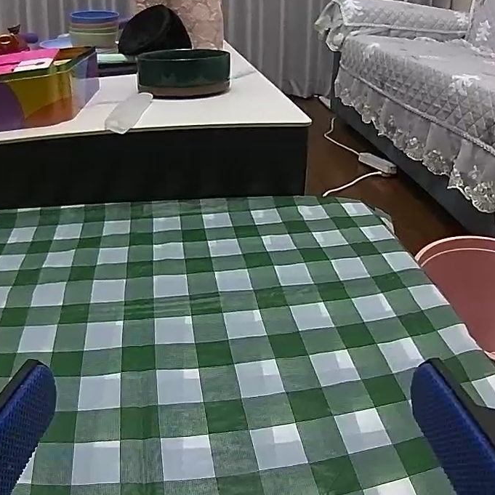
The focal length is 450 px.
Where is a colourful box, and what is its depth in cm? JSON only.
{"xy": [30, 89], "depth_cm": 49.1}
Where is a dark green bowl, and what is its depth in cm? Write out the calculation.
Position in the image: (200, 72)
Edges: (137, 73), (229, 73)
Apparent span = 229 − 137 = 92 px
True span ≈ 13.7 cm
Distance from the camera = focal length × true span ÷ apparent span = 450 × 13.7 ÷ 92 = 67.0 cm
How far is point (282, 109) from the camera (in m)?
0.572
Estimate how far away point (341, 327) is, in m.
0.362
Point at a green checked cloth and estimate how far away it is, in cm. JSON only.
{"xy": [232, 482], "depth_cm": 24.1}
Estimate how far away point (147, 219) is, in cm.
52.4
